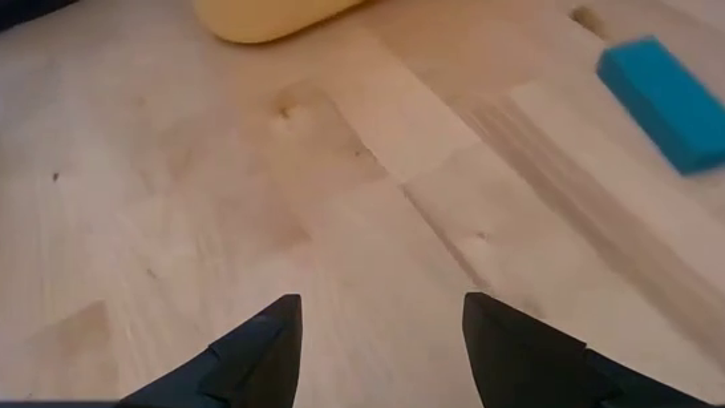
The approach-axis offset between the TCP and the lone teal-blue block is 9 centimeters.
The lone teal-blue block lies to the gripper's right.
